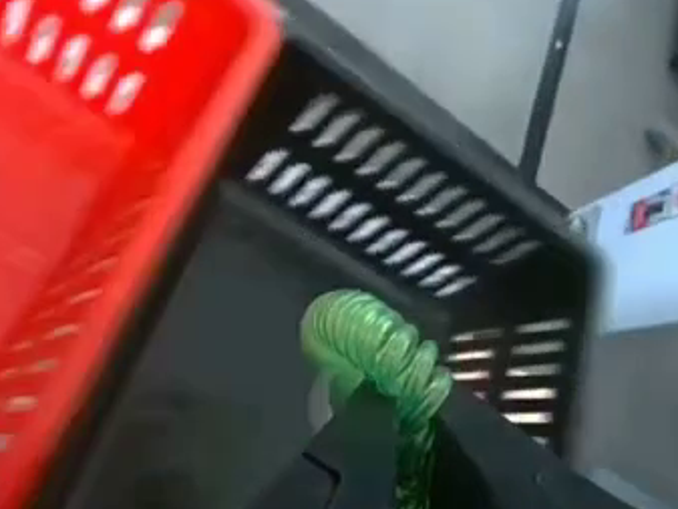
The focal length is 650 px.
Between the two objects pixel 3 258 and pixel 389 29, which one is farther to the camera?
pixel 389 29

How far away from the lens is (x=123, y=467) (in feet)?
0.508

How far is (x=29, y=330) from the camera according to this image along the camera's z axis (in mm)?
141

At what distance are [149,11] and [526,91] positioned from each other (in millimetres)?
1800

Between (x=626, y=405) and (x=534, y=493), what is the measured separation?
1.733 m

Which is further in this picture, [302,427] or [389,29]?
[389,29]

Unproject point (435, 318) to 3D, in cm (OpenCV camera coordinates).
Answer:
(3.0, 2.0, 20.4)

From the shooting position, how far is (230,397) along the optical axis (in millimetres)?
171

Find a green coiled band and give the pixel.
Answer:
[379, 383]

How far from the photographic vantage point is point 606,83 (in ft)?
6.648

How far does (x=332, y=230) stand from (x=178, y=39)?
6.9 centimetres

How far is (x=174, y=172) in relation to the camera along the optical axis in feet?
0.386

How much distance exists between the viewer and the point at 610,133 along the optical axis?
1.964m

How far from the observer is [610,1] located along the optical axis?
217.3 cm

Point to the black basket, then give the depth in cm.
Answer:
(262,304), 18.2 cm

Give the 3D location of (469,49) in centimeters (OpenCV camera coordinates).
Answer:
(34.6, -53.9, 173.3)

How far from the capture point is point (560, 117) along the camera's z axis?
1856mm

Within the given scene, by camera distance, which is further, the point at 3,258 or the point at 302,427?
the point at 302,427
